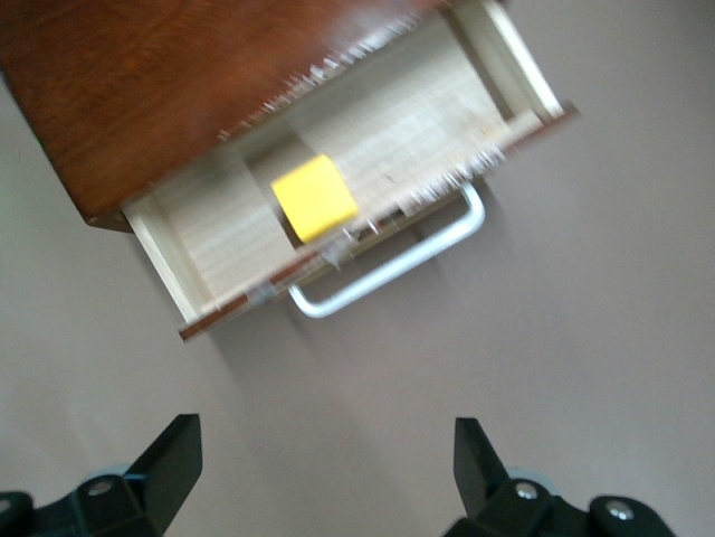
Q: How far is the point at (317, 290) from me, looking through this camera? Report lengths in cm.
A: around 49.5 cm
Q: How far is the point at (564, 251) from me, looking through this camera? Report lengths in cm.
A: around 48.2 cm
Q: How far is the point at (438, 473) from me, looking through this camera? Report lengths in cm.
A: around 48.5 cm
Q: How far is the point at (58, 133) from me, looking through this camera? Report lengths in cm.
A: around 29.9 cm
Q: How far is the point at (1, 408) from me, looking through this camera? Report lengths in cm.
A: around 51.2 cm
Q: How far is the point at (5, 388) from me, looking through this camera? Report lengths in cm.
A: around 51.2 cm
